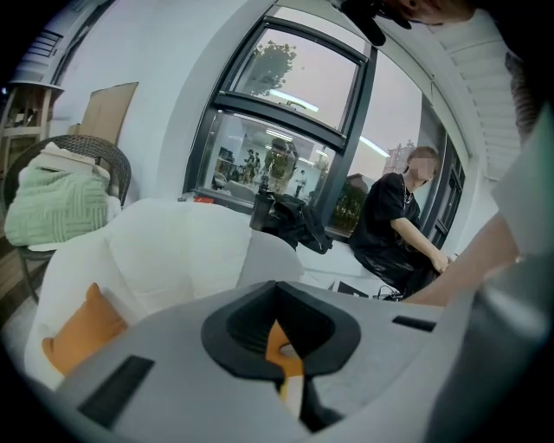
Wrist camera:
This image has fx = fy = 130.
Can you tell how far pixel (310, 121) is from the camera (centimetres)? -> Maybe 68.9cm.
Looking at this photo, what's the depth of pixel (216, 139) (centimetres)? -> Roughly 80.1cm from the viewpoint.
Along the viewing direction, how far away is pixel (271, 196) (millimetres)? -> 609mm or so.
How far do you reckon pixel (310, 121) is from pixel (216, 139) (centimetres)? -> About 64.4cm apart.
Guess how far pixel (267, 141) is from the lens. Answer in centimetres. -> 82.5cm.
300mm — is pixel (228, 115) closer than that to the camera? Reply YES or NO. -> NO
